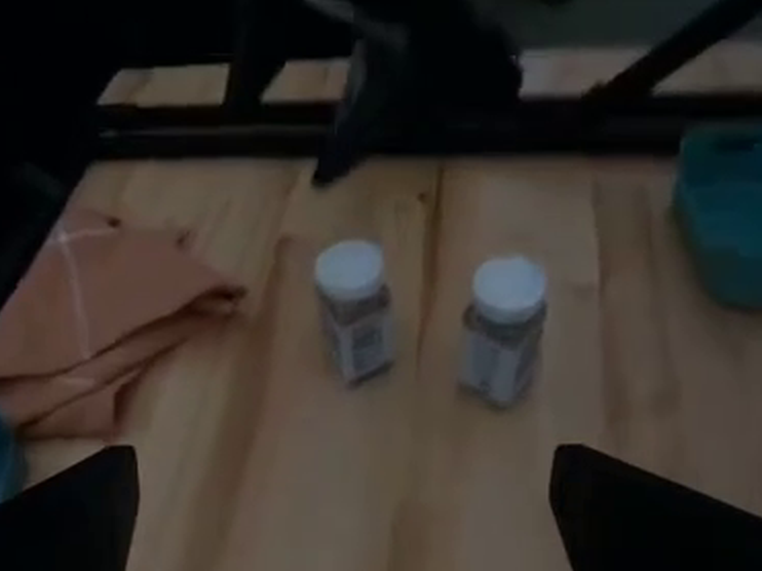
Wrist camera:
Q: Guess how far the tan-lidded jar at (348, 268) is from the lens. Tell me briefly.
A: Roughly 43.9 centimetres from the viewpoint.
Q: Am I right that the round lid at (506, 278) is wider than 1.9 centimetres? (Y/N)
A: Y.
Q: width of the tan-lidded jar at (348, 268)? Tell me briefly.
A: Probably around 4.7 centimetres.
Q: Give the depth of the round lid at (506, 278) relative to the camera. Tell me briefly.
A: About 40.9 centimetres from the camera.
